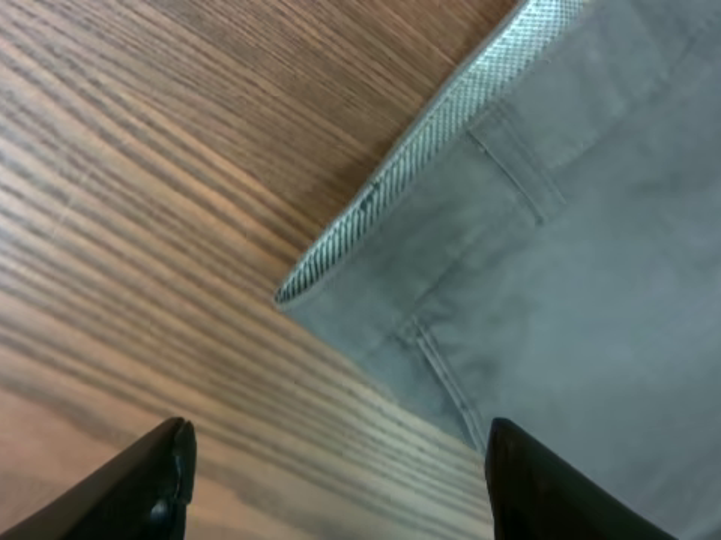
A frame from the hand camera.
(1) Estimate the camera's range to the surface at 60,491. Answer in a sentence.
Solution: Relative to the camera, the surface at 60,491 sits at a depth of 19.3 cm.
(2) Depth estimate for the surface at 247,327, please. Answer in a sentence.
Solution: The scene depth at the surface at 247,327 is 17.7 cm.
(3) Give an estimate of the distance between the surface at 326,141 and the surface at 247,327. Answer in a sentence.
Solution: The direct distance between the surface at 326,141 and the surface at 247,327 works out to 7.3 cm.
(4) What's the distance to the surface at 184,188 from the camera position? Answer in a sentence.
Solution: In camera coordinates, the surface at 184,188 has a depth of 14.8 cm.
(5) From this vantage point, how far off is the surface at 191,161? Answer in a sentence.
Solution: The surface at 191,161 appears at a camera distance of 14.5 cm.
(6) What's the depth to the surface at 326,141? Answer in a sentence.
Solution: As far as I can tell, the surface at 326,141 is 15.2 cm from the camera.
